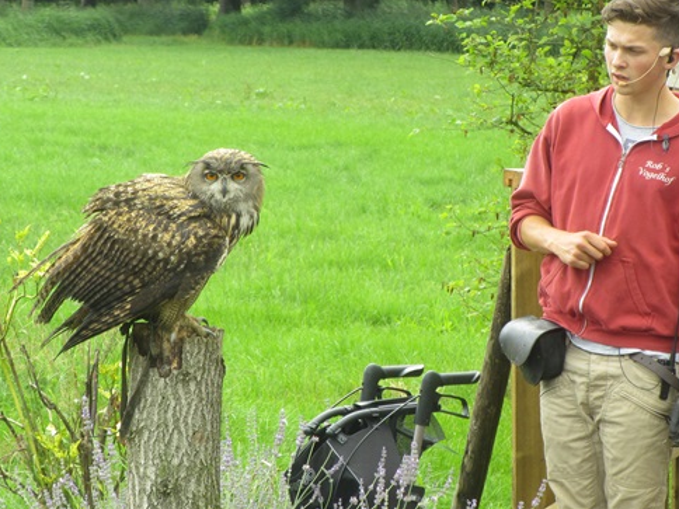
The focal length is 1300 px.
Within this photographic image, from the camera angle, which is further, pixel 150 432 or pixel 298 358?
pixel 298 358

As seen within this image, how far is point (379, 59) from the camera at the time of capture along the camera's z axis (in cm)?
3858

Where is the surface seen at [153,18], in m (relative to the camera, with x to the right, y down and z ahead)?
(-7.46, -9.45, 52.00)

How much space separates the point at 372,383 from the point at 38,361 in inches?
113

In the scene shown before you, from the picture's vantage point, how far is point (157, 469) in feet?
11.4

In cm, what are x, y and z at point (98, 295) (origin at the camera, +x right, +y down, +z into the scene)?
(-69, 12, 376)

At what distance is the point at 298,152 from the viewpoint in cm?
1738

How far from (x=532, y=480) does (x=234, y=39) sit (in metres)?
45.3

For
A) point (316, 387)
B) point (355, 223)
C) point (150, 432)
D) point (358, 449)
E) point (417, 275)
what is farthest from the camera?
point (355, 223)

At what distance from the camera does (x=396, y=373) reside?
4.46 meters

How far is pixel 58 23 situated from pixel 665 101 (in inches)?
1767

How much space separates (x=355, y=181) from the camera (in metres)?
15.2

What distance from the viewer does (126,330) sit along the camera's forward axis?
12.5ft

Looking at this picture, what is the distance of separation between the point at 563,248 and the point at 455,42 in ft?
132

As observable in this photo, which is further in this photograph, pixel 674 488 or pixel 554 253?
pixel 674 488

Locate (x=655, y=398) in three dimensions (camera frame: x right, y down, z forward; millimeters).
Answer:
(864, 395, 3569)

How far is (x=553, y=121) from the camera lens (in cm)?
374

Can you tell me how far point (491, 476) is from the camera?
19.8 ft

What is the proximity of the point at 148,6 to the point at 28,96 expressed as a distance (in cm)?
3101

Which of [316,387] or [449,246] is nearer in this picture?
[316,387]

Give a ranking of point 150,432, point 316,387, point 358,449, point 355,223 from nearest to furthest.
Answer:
1. point 150,432
2. point 358,449
3. point 316,387
4. point 355,223

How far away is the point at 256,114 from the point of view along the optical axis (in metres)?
22.2

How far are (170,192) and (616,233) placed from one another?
4.18ft
